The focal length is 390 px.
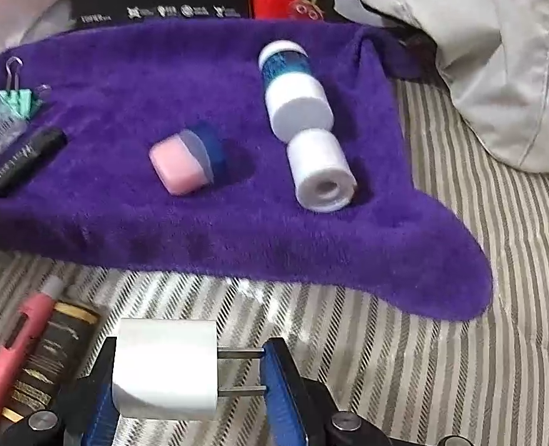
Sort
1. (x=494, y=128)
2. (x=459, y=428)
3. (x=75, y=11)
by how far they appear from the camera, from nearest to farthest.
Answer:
(x=459, y=428), (x=494, y=128), (x=75, y=11)

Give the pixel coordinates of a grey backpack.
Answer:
[518, 30]

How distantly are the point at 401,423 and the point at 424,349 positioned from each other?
0.035 meters

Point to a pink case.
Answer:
[181,162]

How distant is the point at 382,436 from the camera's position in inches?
2.88

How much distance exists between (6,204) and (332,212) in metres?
0.163

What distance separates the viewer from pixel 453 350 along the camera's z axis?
0.153 metres

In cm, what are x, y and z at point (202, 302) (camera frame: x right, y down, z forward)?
(-3.2, 3.5, 16.6)

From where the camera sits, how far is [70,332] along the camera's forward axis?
143 mm

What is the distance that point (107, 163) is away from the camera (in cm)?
21.7

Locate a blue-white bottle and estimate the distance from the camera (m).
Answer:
[290, 93], 0.203 m

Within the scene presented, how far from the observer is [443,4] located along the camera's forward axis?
19.4cm

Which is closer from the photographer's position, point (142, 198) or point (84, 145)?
point (142, 198)

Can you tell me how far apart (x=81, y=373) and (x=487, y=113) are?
277 mm

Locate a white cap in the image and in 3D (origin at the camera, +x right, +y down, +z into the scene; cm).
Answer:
(321,171), at (2.2, -2.3, 17.5)

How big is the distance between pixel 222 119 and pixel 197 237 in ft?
0.384

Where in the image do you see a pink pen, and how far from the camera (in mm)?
(12, 355), 130 mm

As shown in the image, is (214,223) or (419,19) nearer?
(214,223)

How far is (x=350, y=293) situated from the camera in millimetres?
169

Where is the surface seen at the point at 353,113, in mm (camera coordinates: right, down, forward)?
(55, -73, 249)

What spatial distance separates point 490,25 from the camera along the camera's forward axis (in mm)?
190

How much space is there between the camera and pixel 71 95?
10.72 inches

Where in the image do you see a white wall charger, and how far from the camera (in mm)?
(165, 368), 92 mm
